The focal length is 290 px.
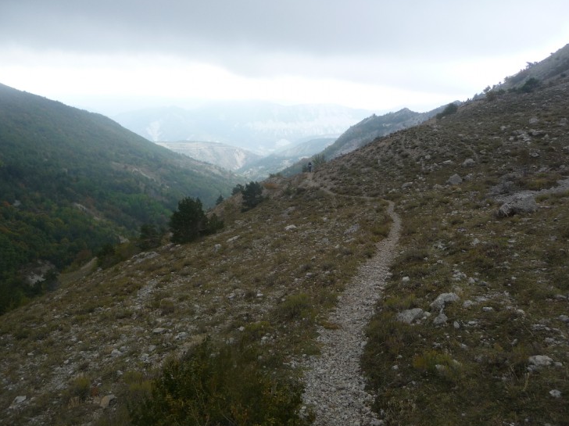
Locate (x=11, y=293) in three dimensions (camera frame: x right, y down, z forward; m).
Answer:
(-43.06, 12.76, 46.39)

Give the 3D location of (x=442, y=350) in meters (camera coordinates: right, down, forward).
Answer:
(4.36, 3.80, 8.01)

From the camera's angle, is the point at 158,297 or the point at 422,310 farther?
the point at 158,297

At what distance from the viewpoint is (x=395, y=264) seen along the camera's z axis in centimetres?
1527

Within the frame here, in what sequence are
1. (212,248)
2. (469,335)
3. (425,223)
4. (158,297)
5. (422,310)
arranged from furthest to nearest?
(212,248) → (425,223) → (158,297) → (422,310) → (469,335)

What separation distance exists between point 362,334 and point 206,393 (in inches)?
233

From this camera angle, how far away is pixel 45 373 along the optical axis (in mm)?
11380

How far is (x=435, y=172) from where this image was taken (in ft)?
109

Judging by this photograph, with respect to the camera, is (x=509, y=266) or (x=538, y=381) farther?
(x=509, y=266)

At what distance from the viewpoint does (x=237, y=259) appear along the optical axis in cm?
2260

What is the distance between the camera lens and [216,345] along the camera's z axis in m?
10.5

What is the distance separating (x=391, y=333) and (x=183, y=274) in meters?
16.1

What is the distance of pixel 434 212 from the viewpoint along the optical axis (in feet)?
73.1

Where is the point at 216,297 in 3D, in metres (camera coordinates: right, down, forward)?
(-3.75, 4.65, 16.07)

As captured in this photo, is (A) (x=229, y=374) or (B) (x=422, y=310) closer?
(A) (x=229, y=374)

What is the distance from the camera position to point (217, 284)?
18042mm

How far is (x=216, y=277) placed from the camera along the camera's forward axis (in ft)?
63.8

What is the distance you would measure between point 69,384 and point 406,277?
1363 cm

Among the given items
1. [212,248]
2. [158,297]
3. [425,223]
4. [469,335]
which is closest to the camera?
[469,335]

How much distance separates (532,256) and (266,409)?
11.7 metres

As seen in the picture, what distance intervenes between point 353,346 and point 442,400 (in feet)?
11.4

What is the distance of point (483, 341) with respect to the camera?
25.7 ft

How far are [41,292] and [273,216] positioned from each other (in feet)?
140
